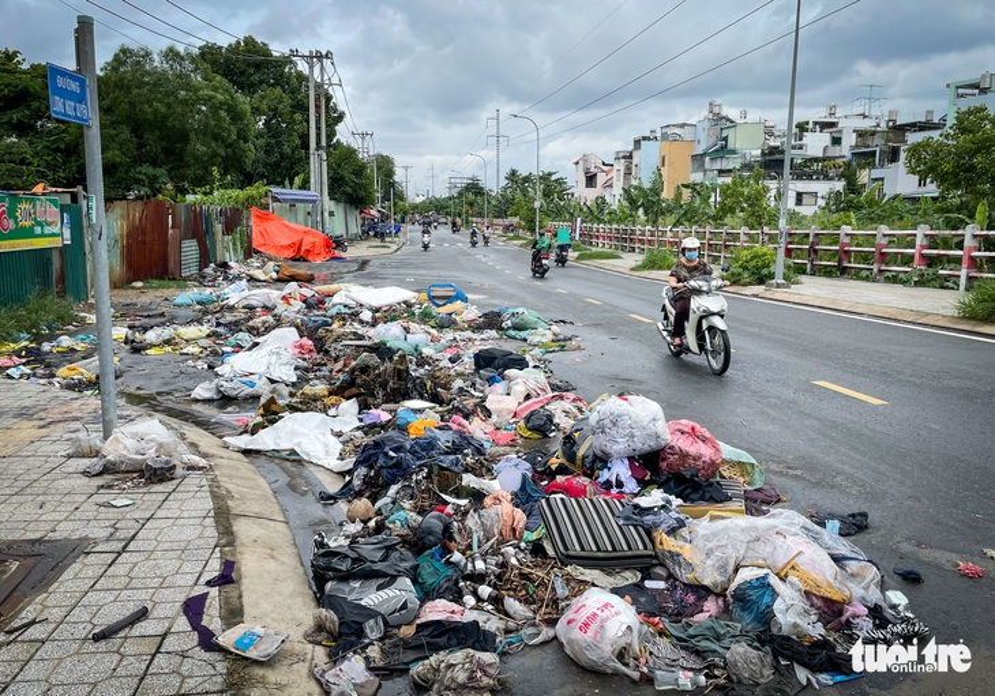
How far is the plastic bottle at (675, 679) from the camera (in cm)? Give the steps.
Opposite edges: (653, 681), (706, 681)
True size ≈ 23.0 cm
Size in the image = 706 − 653 = 53 px
Focal length ≈ 780 px
Distance = focal length × true size ÷ size in the image = 780 × 23.0 ÷ 53 = 338.5 cm
